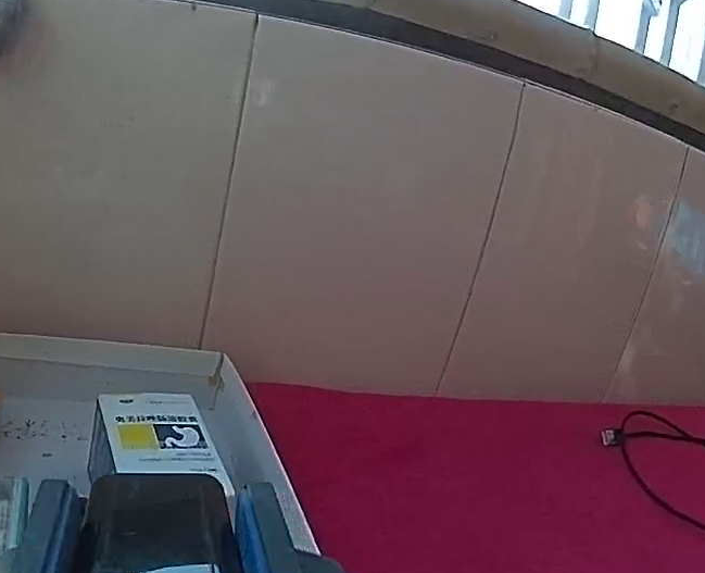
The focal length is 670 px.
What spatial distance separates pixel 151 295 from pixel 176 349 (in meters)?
0.045

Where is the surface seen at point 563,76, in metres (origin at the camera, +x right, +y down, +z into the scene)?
(0.181, -0.168, 0.516)

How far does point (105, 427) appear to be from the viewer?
11.60 inches

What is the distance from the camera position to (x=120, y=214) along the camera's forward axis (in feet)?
1.306

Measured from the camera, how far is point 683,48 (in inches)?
30.81

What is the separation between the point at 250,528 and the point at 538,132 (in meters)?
0.435

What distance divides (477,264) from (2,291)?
1.113ft

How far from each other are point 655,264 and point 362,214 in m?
0.301

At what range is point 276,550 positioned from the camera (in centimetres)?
9.8

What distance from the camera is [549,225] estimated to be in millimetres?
514

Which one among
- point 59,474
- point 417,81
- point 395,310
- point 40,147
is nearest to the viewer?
point 59,474

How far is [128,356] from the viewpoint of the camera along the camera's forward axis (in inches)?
15.44

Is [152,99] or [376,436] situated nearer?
[152,99]

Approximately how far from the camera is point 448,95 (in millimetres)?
445

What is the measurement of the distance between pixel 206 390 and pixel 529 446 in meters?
0.254

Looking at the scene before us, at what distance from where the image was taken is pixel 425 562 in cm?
35.2

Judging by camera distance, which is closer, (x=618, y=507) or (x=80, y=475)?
(x=80, y=475)

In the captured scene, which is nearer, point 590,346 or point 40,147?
point 40,147

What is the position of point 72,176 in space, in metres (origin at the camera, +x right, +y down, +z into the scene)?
(-0.168, -0.069, 0.378)

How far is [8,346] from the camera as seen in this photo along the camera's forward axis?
1.179 ft

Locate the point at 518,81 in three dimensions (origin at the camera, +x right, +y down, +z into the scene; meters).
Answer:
(0.126, -0.145, 0.460)

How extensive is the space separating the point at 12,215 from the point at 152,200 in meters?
0.089

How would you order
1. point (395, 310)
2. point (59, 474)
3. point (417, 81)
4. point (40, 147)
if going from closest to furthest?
point (59, 474) < point (40, 147) < point (417, 81) < point (395, 310)
